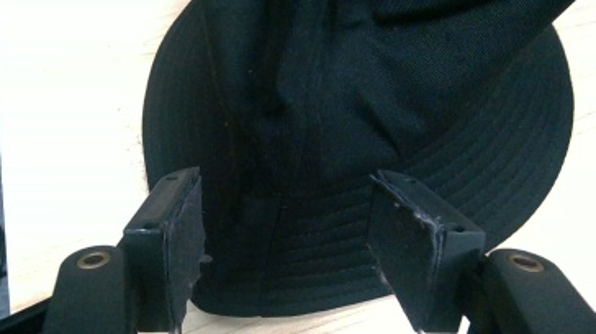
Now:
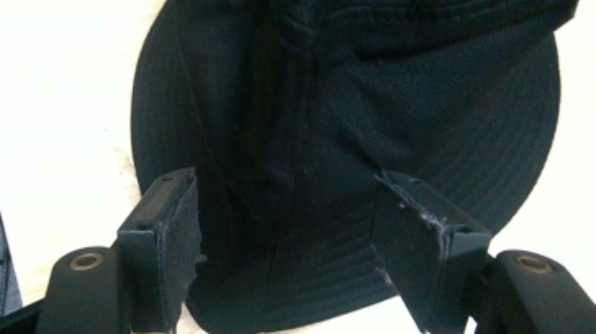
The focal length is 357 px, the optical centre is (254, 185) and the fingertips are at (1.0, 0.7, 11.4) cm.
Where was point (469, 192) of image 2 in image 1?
[489, 181]
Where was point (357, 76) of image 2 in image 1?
[373, 40]
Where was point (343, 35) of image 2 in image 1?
out of view
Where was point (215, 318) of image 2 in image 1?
[214, 295]
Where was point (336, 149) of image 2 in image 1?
[349, 115]
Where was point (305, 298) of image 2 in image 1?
[306, 282]
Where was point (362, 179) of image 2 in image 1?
[375, 151]
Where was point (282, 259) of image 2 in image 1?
[284, 231]
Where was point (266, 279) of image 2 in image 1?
[266, 253]
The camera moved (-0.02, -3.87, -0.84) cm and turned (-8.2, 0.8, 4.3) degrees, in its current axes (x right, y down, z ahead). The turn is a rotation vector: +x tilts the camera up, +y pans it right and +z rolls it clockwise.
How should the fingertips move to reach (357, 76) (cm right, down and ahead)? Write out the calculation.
Match in image 1: (373, 40)
Lens distortion: small
Without the rotation = (373, 40) rotated by (8.2, -0.8, -4.3) degrees = (362, -32)
Disparity in y = -32 - 76 = -108 px
Pixels from centre = -32 - 185 = -217 px
Depth = (focal length * move down - pixels from centre * move ahead) / disparity = (357 * (-3.87) - (-217) * (-0.84)) / (-108) = (-1381.59 - 182.28) / (-108) = -1563.87 / (-108) = 14.5 cm
Right of the camera = (x - centre x) * depth / focal length = (357 - 254) * 14.5 / 357 = 4.2 cm
Down from the camera = (y - centre y) * depth / focal length = (76 - 185) * 14.5 / 357 = -4.4 cm
From the fingertips = (right, down, depth) - fingertips = (4.2, -4.4, 14.5) - (1.0, 0.7, 11.4) = (3.2, -5.1, 3.1) cm
Would the fingertips close on that exact spot? no
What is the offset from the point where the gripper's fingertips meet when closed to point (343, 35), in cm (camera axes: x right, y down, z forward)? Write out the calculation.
Match in image 1: out of view, so can't triangulate
Depth ≈ 13.5 cm
Right of the camera = (x - centre x) * depth / focal length = (343 - 254) * 13.5 / 357 = 3.4 cm
Down from the camera = (y - centre y) * depth / focal length = (35 - 185) * 13.5 / 357 = -5.7 cm
From the fingertips = (right, down, depth) - fingertips = (3.4, -5.7, 13.5) - (1.0, 0.7, 11.4) = (2.4, -6.4, 2.1) cm
Would the fingertips close on that exact spot? no
